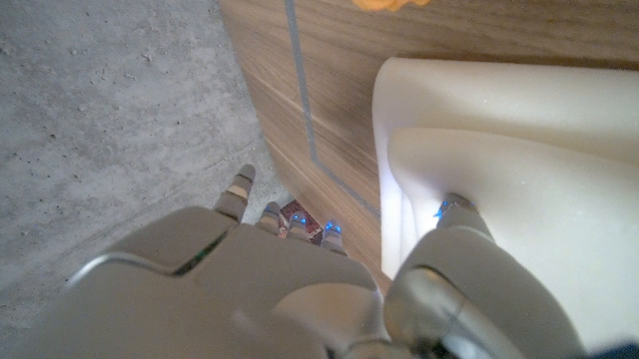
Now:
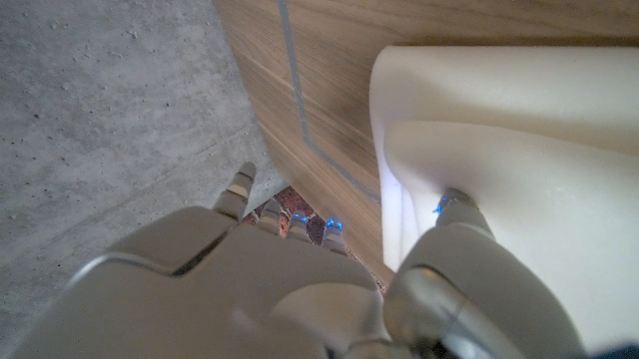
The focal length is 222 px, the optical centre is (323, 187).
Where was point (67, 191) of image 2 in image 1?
[78, 208]
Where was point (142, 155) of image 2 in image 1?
[151, 171]
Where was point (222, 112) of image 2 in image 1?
[230, 128]
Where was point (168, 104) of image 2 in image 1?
[178, 122]
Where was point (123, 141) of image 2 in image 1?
[134, 158]
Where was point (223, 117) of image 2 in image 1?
[231, 133]
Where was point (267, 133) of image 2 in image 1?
[273, 148]
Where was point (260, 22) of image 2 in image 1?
[270, 47]
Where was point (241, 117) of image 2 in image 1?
[248, 133]
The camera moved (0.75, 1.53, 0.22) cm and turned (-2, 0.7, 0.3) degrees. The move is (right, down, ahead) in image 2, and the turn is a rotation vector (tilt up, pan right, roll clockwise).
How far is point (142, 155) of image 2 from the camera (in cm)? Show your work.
Same point in image 1: (151, 171)
Lens distortion: small
With the camera's turn undone = (151, 171) rotated by (2, -0.7, -0.3) degrees = (146, 164)
Disparity in y = 164 - 155 = 9 px, too small to triangulate
Depth ≈ 44.3 cm
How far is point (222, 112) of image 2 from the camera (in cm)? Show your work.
Same point in image 1: (230, 128)
Lens distortion: small
With the camera's turn undone = (230, 128) rotated by (2, -0.7, -0.3) degrees = (226, 120)
Disparity in y = 120 - 112 = 8 px, too small to triangulate
Depth ≈ 50.0 cm
